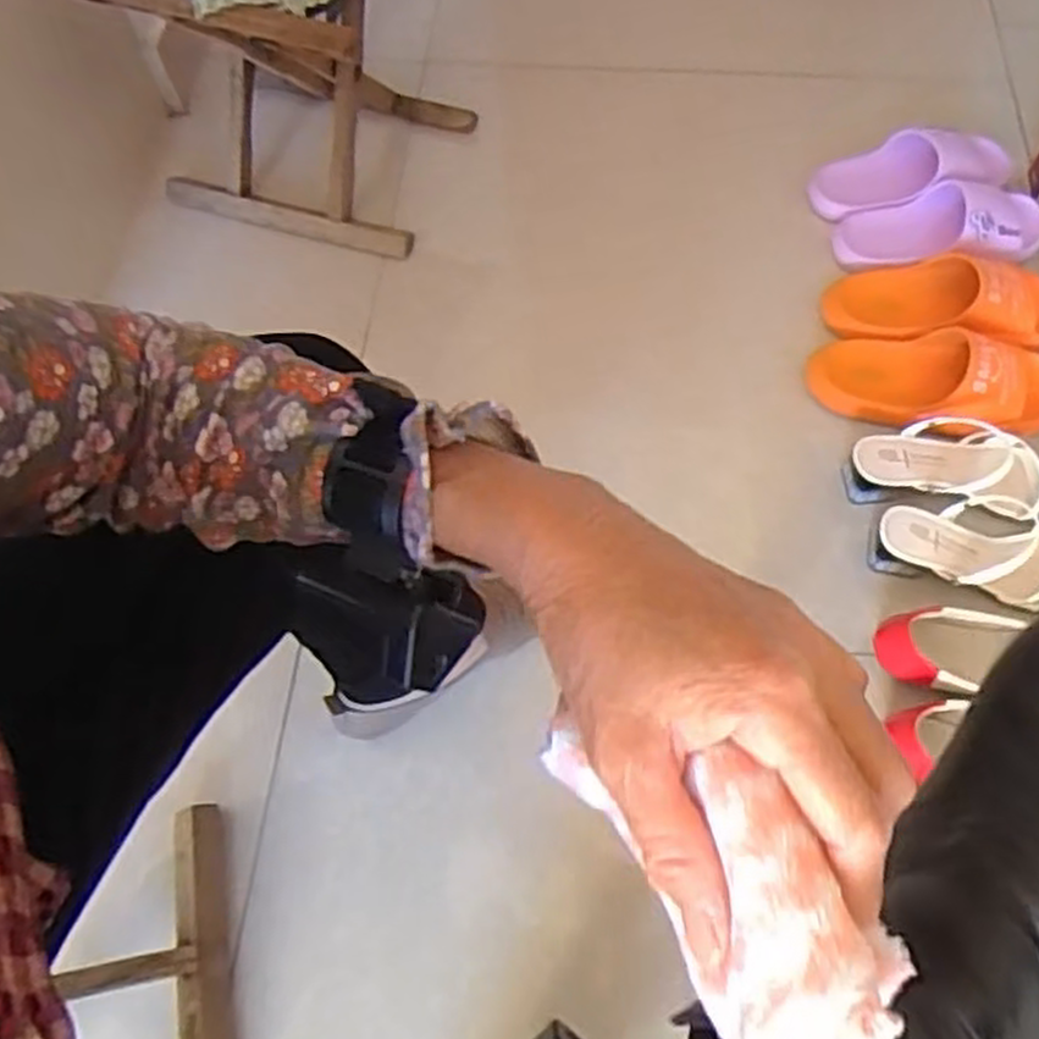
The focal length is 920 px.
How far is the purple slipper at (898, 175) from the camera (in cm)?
113.8
